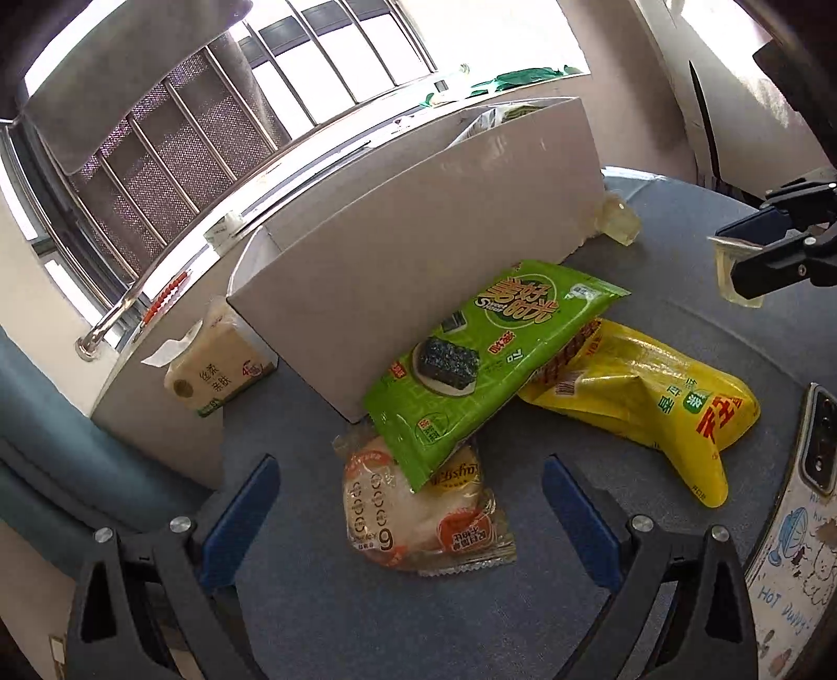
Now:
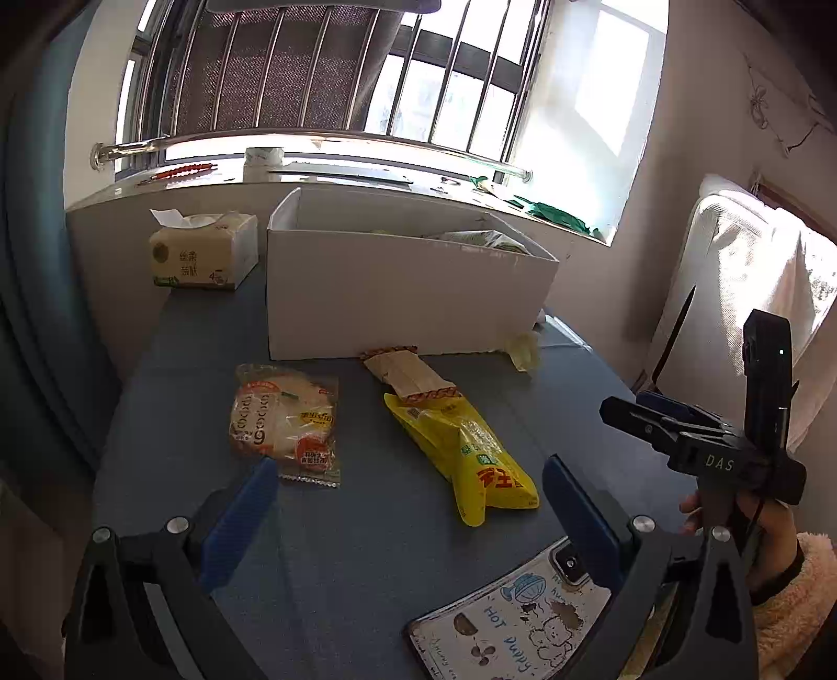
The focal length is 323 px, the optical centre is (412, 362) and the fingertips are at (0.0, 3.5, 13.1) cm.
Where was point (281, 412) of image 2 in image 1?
[402, 490]
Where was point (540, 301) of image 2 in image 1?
[593, 149]
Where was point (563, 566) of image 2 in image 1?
[814, 475]
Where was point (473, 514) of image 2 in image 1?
[715, 491]
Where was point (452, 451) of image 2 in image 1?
[645, 411]
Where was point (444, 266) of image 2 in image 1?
[463, 183]
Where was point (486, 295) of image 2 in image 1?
[534, 180]
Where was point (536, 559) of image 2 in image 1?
[790, 487]
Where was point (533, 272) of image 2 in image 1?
[561, 121]
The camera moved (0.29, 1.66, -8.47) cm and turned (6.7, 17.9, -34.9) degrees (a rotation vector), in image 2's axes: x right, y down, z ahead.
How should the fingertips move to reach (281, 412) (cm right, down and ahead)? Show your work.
Match in image 1: (402, 490)
Lens distortion: small
Corrected for the turn = (402, 490) rotated by (-6.7, -17.9, 34.9) degrees = (201, 483)
Shift in x = 201 - 281 = -80 px
Pixels from centre = 201 - 412 = -211 px
Depth = (focal length · move right - pixels from centre · move ahead) / shift = (323 · 0.29 - (-211) · (-8.47)) / (-80) = (93.67 - 1787.17) / (-80) = -1693.5 / (-80) = 21.2 cm
Right of the camera ≈ -9.2 cm
Down from the camera ≈ 3.5 cm
From the fingertips = (right, down, depth) - fingertips = (-9.2, 3.5, 21.2) - (0.0, 3.5, 13.1) = (-9.2, 0.0, 8.1) cm
Between the fingers? no
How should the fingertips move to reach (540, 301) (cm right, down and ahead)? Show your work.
Match in image 1: (593, 149)
Lens distortion: too large to triangulate
Estimated depth ≈ 33.1 cm
Right of the camera ≈ 14.1 cm
Down from the camera ≈ -6.8 cm
From the fingertips = (right, down, depth) - fingertips = (14.1, -6.8, 33.1) - (0.0, 3.5, 13.1) = (14.1, -10.3, 20.0) cm
Between the fingers? no
